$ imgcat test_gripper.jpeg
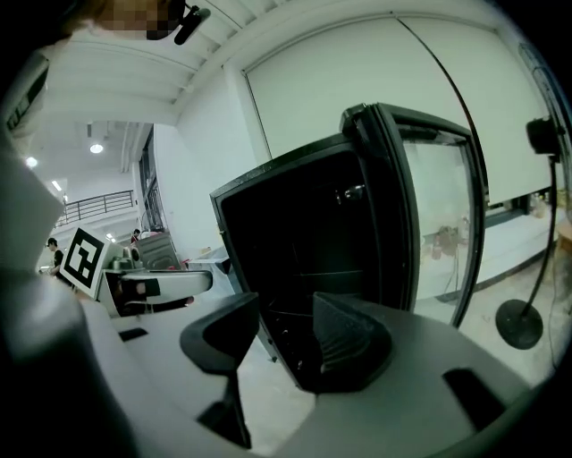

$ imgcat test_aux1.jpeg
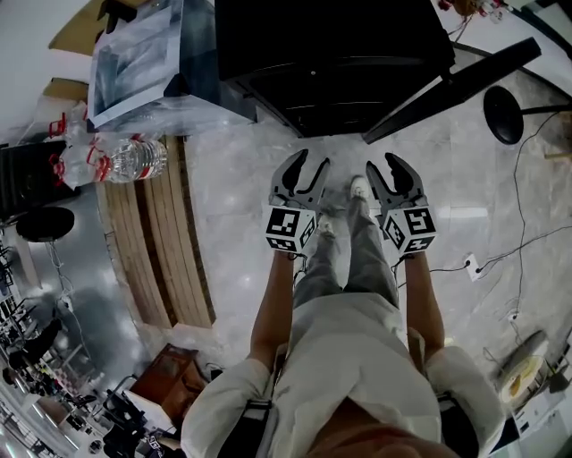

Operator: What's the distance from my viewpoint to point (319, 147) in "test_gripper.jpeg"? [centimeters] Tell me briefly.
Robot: Depth: 20.0 cm.
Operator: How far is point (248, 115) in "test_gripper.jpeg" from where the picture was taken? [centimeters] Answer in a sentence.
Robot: It's about 95.2 cm away.
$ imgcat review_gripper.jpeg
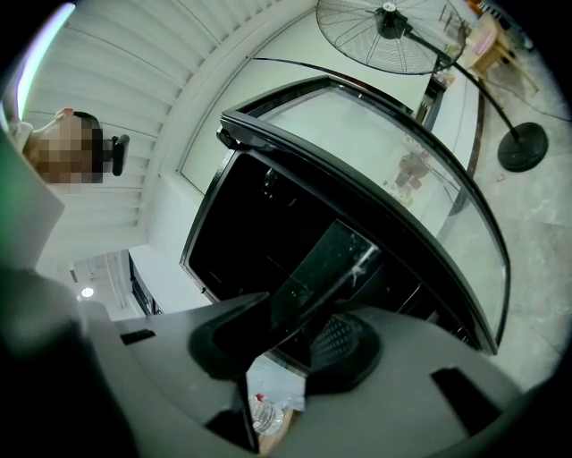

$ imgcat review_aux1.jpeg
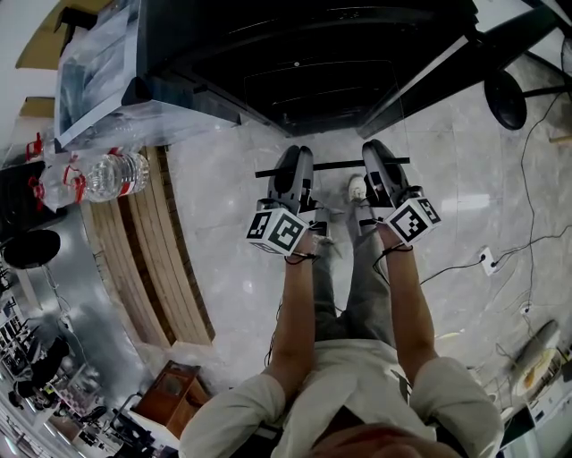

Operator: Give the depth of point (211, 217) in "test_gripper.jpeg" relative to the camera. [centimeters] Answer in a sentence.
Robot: It's about 133.1 cm away.
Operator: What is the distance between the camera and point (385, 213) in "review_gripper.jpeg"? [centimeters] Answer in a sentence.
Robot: The depth is 13.3 cm.
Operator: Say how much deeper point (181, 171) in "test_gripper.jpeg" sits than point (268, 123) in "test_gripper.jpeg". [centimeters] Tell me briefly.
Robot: Around 41.8 cm deeper.
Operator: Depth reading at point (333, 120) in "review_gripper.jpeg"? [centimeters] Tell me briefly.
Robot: 21.3 cm.
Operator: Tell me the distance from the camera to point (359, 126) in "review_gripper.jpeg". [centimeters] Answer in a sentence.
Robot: Its depth is about 22.0 cm.
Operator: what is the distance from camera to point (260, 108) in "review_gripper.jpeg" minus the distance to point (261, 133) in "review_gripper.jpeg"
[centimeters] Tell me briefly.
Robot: 2.8 cm farther.
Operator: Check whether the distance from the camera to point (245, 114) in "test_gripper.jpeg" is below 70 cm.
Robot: No.
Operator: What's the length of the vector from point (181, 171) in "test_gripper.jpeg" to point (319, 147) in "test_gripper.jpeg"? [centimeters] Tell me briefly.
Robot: Around 200.3 cm, point to point.
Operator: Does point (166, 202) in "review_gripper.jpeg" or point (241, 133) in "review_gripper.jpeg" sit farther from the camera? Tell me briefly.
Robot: point (166, 202) in "review_gripper.jpeg"
